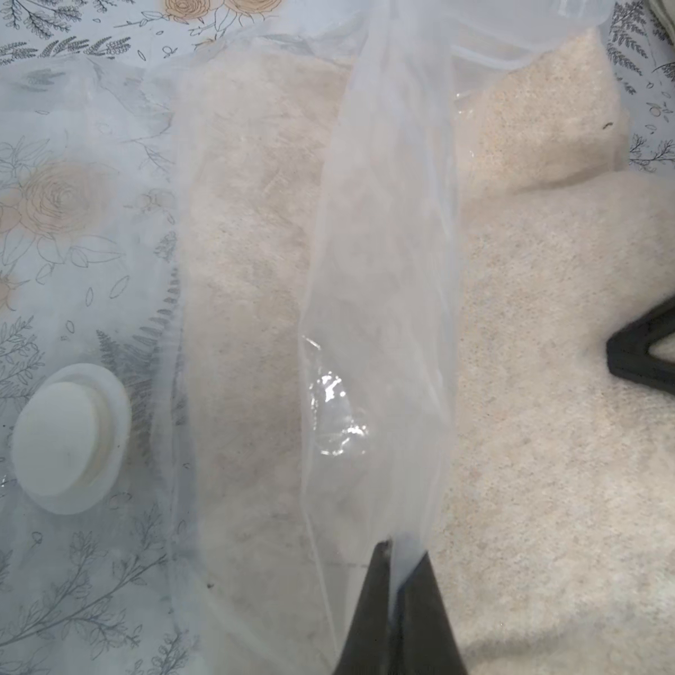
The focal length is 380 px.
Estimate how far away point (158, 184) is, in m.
0.202
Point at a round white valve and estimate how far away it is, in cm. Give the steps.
Location: (73, 423)
Edges: (17, 418), (123, 456)
Size in the image = √((123 - 17)² + (456 - 418)²) = 113 px
Actual size ≈ 4.8 cm
Depth = focal length · actual size / size in the image = 380 · 4.8 / 113 = 16.1 cm
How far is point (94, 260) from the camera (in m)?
0.187
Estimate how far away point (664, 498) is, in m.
0.138
